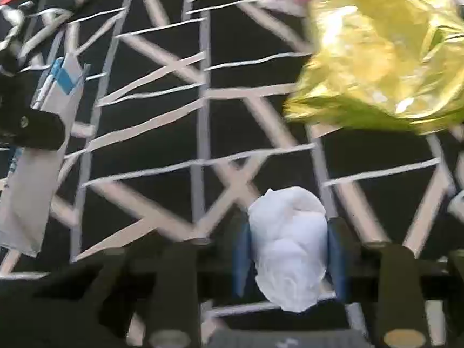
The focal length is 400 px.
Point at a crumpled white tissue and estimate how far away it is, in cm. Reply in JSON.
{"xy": [290, 248], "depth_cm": 11.2}
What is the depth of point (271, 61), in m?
0.295
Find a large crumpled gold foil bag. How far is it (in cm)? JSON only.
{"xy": [400, 47], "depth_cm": 24.9}
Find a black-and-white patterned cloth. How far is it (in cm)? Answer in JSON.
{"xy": [239, 119], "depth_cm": 26.1}
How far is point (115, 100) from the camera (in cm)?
28.4
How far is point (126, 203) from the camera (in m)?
0.227
